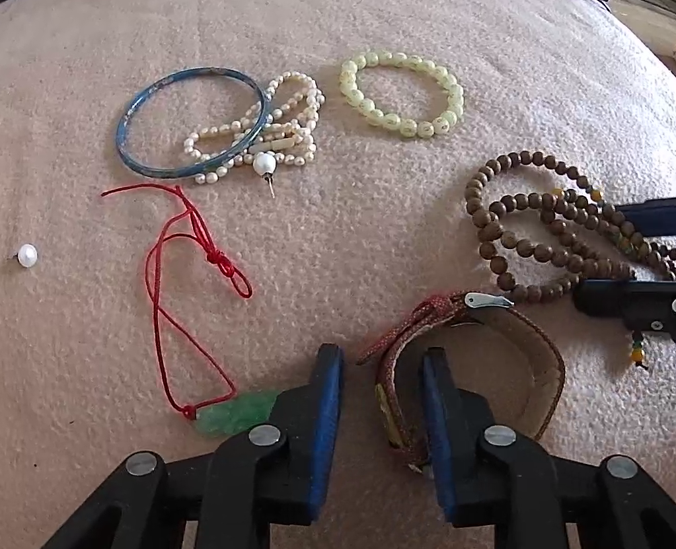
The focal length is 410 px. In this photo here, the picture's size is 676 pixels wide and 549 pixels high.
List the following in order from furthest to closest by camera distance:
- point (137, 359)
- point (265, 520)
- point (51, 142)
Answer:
1. point (51, 142)
2. point (137, 359)
3. point (265, 520)

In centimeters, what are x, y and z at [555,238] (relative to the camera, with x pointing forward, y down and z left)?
(15.2, -1.4, -9.0)

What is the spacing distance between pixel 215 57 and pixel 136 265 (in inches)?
4.68

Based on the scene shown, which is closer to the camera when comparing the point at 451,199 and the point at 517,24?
the point at 451,199

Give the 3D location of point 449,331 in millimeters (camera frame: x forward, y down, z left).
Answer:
(131, 19, -37)

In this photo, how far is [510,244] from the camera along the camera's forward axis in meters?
0.14

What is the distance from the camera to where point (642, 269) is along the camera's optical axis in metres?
0.15

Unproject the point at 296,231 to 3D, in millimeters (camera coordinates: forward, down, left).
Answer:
(143, -15, 15)

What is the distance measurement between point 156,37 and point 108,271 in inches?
5.80

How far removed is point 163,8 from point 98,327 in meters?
0.20

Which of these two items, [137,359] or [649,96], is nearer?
[137,359]

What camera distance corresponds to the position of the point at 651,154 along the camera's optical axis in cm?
18.9

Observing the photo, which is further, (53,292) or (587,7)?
(587,7)

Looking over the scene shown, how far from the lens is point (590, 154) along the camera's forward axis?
0.18 meters

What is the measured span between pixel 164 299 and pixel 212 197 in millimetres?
43

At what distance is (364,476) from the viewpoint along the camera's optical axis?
11.0cm

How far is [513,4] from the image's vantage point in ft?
0.83

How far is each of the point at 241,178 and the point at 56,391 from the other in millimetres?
105

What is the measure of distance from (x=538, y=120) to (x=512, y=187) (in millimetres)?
58

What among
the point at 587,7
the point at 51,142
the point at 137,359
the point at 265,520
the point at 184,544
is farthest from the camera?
the point at 587,7

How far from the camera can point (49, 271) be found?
0.13 metres

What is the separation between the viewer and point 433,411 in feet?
0.28

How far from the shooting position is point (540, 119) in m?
0.18
